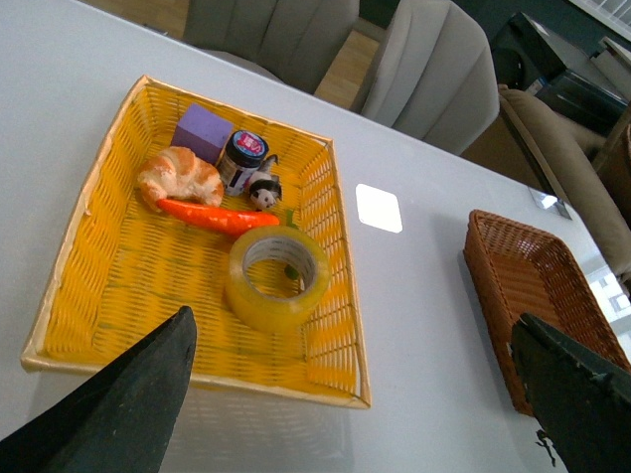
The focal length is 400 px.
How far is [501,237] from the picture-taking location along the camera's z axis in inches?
28.14

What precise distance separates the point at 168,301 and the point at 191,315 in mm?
323

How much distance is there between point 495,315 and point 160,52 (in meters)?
0.68

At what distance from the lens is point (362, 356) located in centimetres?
39.6

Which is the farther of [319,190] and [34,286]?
[319,190]

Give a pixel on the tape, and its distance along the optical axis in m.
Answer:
[277, 280], 0.473 m

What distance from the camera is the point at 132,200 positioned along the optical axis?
445 millimetres

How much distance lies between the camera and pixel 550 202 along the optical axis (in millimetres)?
1003

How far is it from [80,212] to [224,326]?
17.2cm

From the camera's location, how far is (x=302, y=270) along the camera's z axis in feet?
1.52

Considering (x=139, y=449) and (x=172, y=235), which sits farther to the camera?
(x=172, y=235)

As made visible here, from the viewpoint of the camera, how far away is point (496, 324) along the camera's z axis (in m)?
0.58

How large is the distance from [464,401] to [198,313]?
349 millimetres

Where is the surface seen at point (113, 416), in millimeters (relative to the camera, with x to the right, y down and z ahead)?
(-34, 30, 66)

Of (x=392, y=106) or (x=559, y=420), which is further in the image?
(x=392, y=106)

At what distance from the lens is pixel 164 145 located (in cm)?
51.6

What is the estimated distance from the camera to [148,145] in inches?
19.62

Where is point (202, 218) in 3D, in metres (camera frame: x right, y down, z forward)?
(-0.125, -0.020, 0.437)
